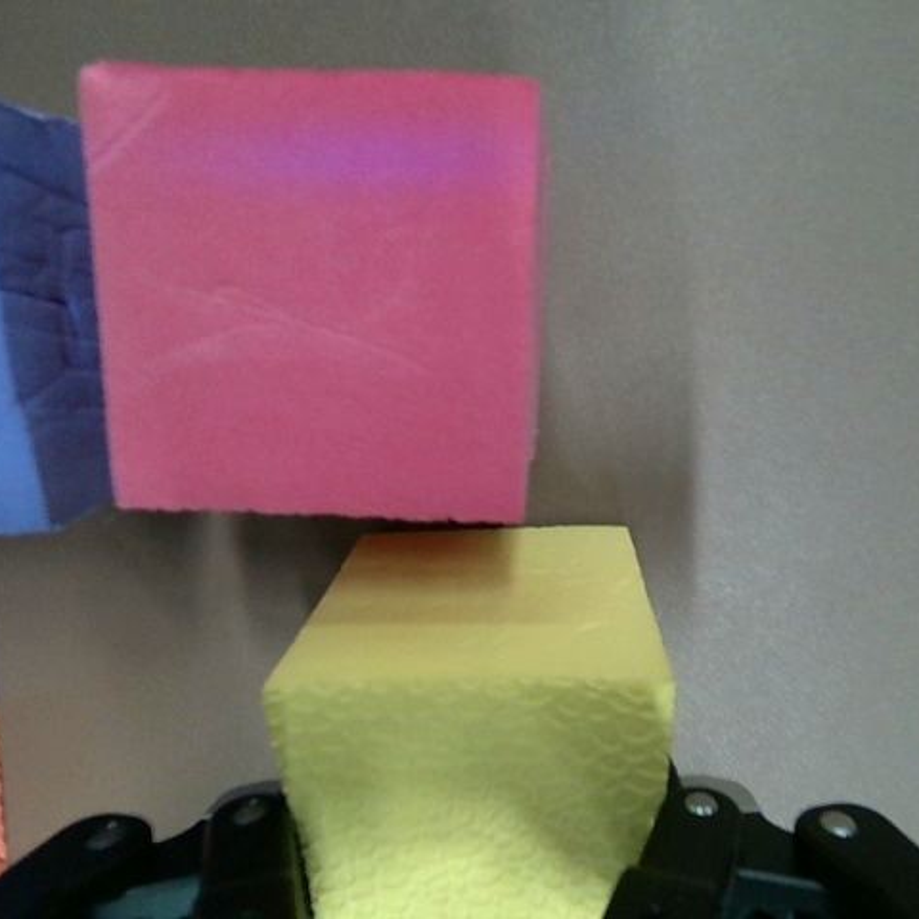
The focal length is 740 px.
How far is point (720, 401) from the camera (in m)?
0.16
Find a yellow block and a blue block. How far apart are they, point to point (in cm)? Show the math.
Yellow block: at (470, 699), depth ≈ 10.4 cm
Blue block: at (18, 464), depth ≈ 10.5 cm
Difference in the image plane ≈ 7.3 cm
Depth difference = 10.5 − 10.4 = 0.1 cm
Straight-line distance = √(difference in the image plane² + depth difference²) = √(7.3² + 0.1²) = 7.3 cm
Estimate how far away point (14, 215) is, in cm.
10.2
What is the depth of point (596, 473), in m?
0.17
